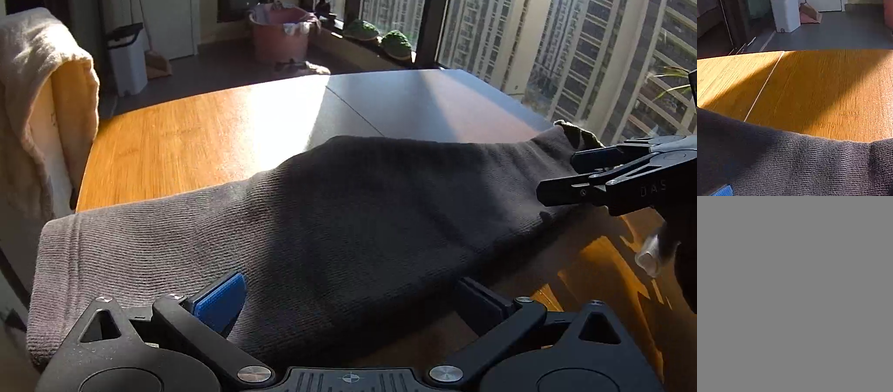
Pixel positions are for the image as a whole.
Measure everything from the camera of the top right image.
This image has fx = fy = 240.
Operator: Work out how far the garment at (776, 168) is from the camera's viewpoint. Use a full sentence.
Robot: In this image, the depth of the garment at (776, 168) is roughly 19.5 cm.
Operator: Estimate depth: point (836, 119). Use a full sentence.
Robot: Point (836, 119) appears at a camera distance of 24.5 cm.
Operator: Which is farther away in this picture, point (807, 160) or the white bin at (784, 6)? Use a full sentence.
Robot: Between the white bin at (784, 6) and point (807, 160), the one that lies farther from the camera is the white bin at (784, 6).
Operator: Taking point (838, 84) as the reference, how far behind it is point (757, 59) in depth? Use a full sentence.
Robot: The range offset of point (757, 59) beyond point (838, 84) is 9.7 cm.
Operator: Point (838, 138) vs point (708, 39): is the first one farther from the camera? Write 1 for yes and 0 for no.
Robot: 0
